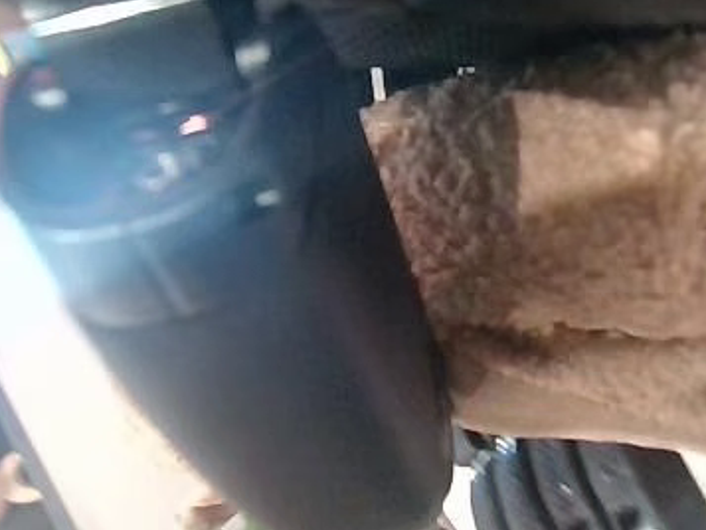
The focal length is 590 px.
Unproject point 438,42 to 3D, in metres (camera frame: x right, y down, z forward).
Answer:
(0.010, -0.026, 0.067)

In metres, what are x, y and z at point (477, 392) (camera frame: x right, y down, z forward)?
(0.020, 0.021, 0.096)

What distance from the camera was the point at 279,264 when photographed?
66 mm

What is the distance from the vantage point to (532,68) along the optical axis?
7.4 centimetres

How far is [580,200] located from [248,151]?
47 mm

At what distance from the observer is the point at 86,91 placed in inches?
2.37

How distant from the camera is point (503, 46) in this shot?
6.8 centimetres

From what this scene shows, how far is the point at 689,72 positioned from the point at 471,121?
29 mm

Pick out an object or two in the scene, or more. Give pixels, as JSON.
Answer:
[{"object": "roll", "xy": [617, 234]}]

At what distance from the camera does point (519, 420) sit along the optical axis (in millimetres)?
97

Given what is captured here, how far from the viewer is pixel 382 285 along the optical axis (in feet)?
0.251

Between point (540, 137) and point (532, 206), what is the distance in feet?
0.036

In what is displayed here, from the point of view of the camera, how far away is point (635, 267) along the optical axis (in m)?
0.083

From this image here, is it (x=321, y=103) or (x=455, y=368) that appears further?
(x=455, y=368)

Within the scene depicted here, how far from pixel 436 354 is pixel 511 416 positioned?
0.057ft

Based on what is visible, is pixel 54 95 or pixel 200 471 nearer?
pixel 54 95

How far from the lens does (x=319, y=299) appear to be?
0.231 ft
